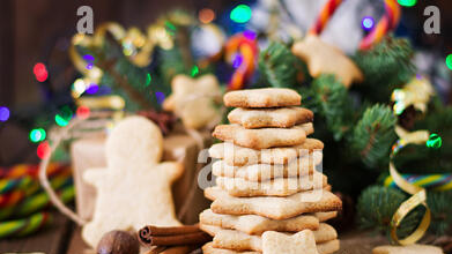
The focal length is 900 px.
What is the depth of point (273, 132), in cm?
56.5
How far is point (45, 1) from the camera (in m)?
0.96
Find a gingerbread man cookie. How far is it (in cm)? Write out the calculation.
Location: (132, 181)
Edges: (94, 246), (149, 120)
Apparent size = sqrt((149 - 94)**2 + (246 - 120)**2) = 137 px
Actual size ~ 10.2 cm
Distance from the camera = focal length * actual size / apparent size = 900 * 10.2 / 137 = 67.0 cm
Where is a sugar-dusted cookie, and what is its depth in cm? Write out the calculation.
Location: (273, 203)
Edges: (212, 203), (341, 203)
Apparent size = 341 - 212 = 129 px
Actual size ~ 8.2 cm
Distance from the camera = focal length * actual size / apparent size = 900 * 8.2 / 129 = 57.2 cm
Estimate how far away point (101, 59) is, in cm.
73.5
